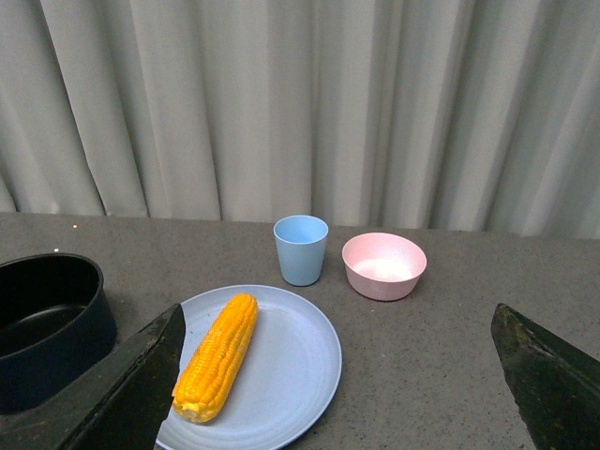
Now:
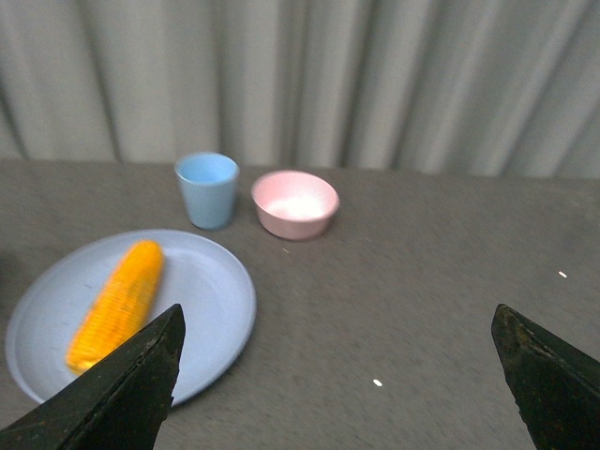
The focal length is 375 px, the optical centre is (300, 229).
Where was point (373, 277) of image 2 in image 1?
[465, 345]
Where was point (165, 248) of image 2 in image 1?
[259, 302]
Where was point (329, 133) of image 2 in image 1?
[417, 195]
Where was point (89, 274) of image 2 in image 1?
[193, 321]
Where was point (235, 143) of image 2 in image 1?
[326, 206]
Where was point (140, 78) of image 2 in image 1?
[246, 149]
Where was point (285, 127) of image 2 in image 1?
[374, 190]
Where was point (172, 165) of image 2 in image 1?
[268, 225]
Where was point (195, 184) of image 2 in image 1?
[289, 243]
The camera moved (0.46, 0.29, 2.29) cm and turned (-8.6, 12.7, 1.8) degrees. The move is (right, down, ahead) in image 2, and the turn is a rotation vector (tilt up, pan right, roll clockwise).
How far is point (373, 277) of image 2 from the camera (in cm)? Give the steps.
In image 1: (465, 345)
Lens distortion: small
With the camera's turn undone = (465, 345) rotated by (8.6, -12.7, -1.8) degrees = (372, 276)
Disparity in x = 372 - 373 = -1 px, too small to triangulate
Estimated depth: about 47.8 cm
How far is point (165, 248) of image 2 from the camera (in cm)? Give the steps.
In image 1: (259, 302)
Lens distortion: small
With the camera's turn undone = (259, 302) rotated by (8.6, -12.7, -1.8) degrees = (174, 249)
Disparity in x = 174 - 165 = 9 px, too small to triangulate
Estimated depth: about 46.0 cm
